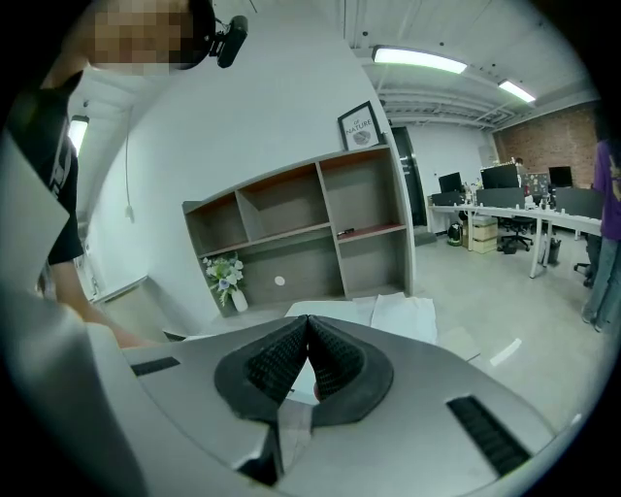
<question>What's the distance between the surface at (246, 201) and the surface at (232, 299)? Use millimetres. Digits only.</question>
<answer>516</answer>
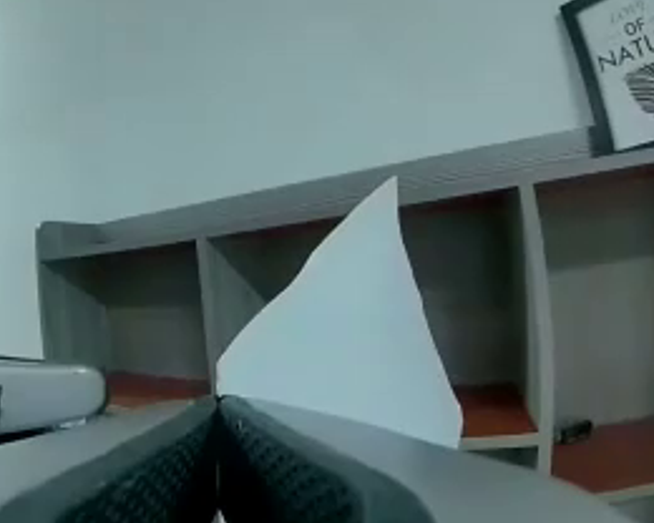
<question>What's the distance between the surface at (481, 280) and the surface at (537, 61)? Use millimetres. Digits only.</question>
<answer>264</answer>
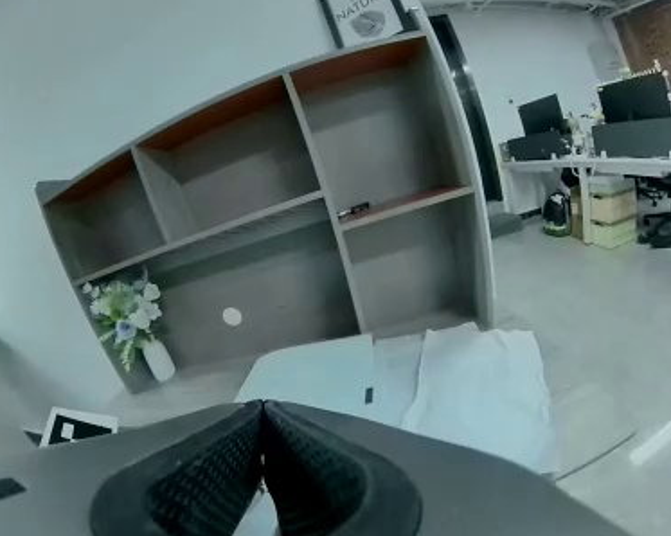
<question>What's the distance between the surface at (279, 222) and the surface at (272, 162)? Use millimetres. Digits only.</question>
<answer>129</answer>
